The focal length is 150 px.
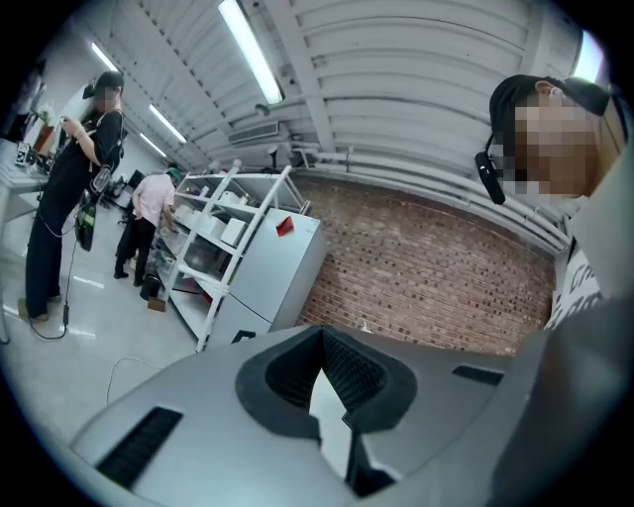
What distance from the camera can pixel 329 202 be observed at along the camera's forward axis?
1933 mm

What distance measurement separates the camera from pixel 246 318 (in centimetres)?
102.6

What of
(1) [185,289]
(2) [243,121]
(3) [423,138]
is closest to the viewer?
(3) [423,138]

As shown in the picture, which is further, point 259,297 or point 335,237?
point 335,237

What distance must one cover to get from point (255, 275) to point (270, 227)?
42.5 centimetres

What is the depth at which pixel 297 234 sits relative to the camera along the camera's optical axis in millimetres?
1145

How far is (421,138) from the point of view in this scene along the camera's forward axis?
124.7 cm

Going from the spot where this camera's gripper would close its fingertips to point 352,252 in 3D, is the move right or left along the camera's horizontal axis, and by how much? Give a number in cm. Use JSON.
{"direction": "right", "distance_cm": 34.9}

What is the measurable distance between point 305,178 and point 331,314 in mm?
1973

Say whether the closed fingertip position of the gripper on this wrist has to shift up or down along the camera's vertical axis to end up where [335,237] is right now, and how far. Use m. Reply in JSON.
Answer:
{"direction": "up", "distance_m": 0.239}

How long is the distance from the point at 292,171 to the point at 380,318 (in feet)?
7.837

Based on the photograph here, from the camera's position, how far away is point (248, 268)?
1157 millimetres

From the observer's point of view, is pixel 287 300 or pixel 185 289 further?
pixel 185 289

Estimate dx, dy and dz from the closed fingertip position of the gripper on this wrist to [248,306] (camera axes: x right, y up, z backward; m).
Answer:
(-0.559, -0.359, -0.943)

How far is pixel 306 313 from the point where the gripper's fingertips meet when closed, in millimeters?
1542

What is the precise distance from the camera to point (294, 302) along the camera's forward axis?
1240mm

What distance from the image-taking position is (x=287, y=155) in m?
1.968

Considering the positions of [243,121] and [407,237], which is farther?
[243,121]

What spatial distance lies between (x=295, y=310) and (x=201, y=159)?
4.923 metres

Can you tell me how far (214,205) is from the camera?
65.26 inches

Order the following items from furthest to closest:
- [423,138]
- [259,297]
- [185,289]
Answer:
[185,289] > [423,138] > [259,297]

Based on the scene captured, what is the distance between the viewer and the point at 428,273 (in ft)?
4.422

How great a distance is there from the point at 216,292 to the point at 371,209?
187.2 cm

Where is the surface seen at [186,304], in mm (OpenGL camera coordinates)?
(-1559, -606, -1366)

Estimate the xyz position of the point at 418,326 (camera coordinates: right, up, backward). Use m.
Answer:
(0.954, -0.712, -1.214)

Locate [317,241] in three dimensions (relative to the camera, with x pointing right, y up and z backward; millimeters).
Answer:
(-20, 99, -1245)

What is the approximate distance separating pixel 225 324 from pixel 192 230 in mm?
1282
